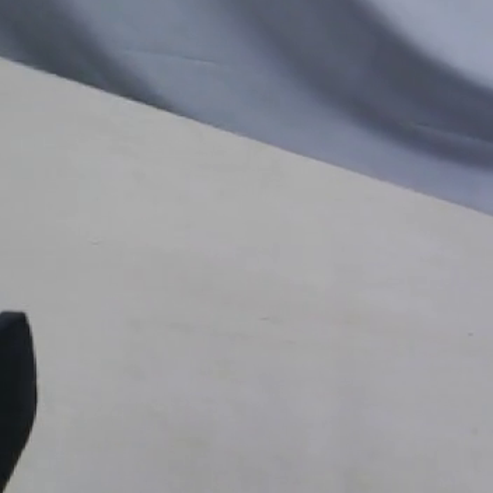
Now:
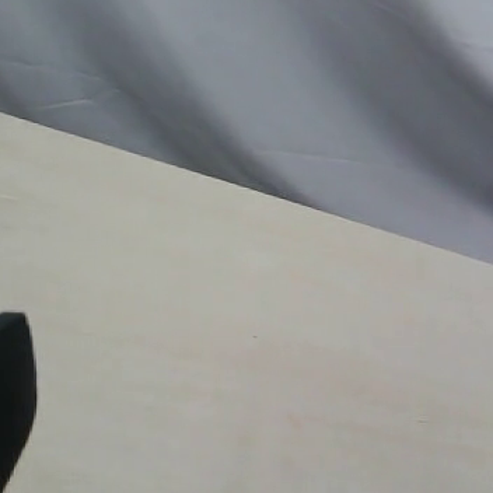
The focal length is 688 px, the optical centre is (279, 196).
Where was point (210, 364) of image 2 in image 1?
[57, 265]
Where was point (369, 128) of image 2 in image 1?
[234, 30]
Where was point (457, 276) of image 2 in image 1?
[312, 177]
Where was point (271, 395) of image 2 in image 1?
[121, 294]
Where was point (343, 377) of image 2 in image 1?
[196, 274]
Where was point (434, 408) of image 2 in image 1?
[284, 300]
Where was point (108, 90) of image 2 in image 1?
out of view
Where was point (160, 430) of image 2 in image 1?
out of view
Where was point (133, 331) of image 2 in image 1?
out of view
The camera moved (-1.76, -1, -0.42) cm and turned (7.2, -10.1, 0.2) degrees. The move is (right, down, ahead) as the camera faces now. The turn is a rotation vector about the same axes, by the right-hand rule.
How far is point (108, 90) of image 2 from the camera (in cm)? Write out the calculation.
In image 1: out of view, so can't triangulate
Estimated depth: about 96.5 cm
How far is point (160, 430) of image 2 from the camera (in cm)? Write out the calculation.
In image 1: out of view, so can't triangulate
Estimated depth: about 42.5 cm
